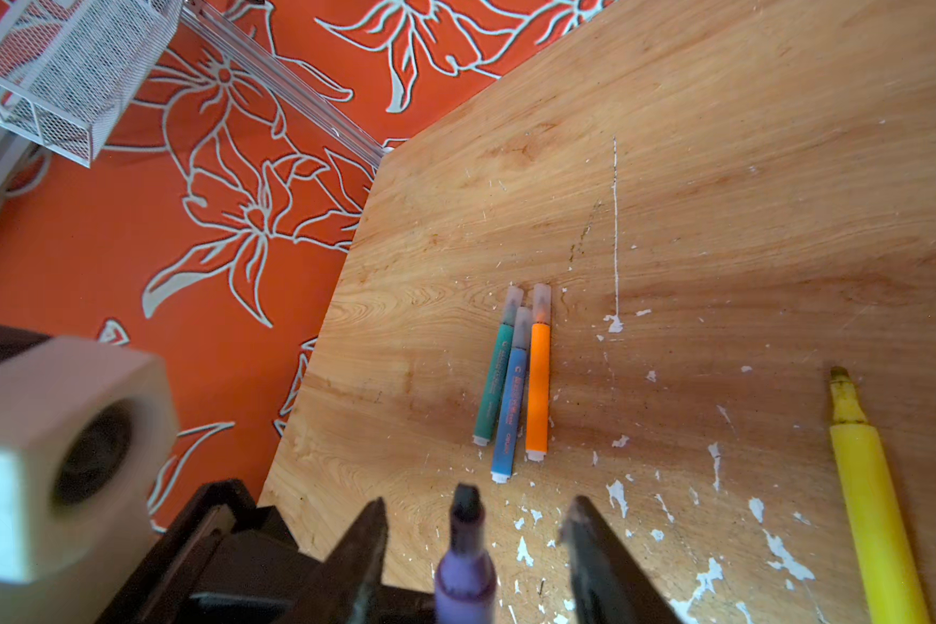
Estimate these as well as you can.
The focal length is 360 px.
The green pen at (493,383) within 10 cm of the fingers' ends? Answer yes or no.
=> no
How much space is there between your fingertips and the purple pen at (465,578) in cm?
=> 1.6 cm
